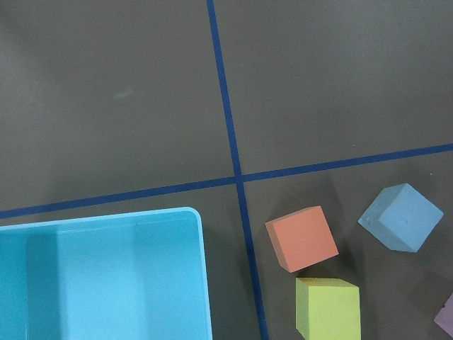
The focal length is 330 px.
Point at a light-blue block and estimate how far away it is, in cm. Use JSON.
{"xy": [400, 217], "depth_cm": 39.7}
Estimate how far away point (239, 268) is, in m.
0.434
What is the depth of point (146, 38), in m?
0.473
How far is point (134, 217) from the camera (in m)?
0.358
